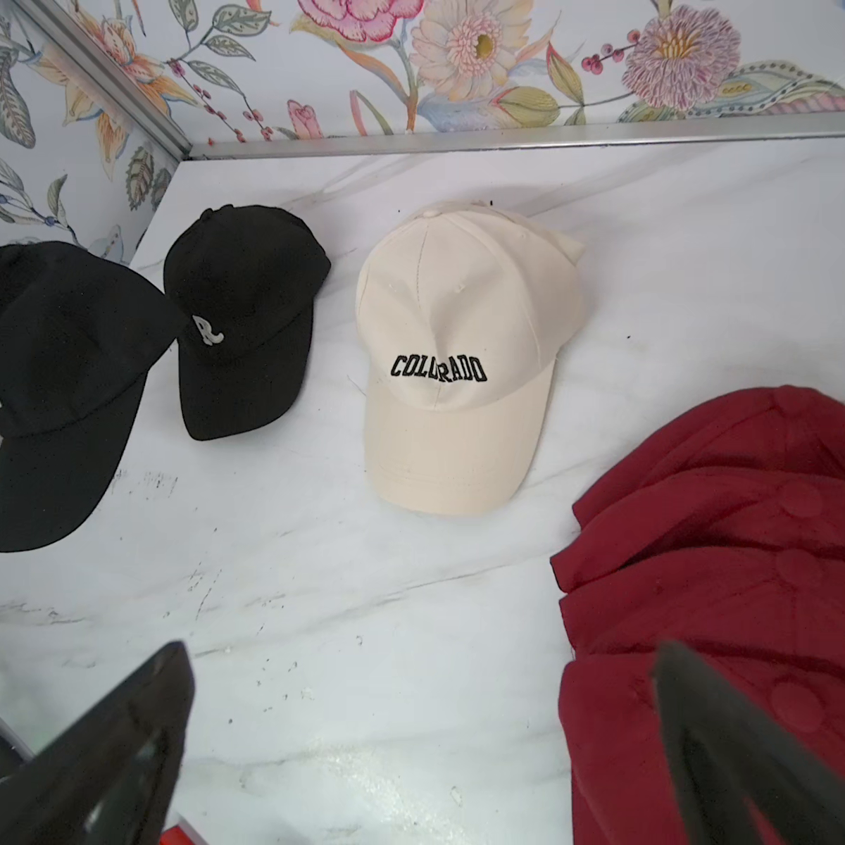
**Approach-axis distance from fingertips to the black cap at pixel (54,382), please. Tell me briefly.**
0.249 metres or so.

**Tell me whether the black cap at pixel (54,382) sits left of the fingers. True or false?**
true

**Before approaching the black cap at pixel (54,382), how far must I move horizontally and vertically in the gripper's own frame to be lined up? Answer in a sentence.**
It's 0.269 metres to the left and 0.052 metres down.

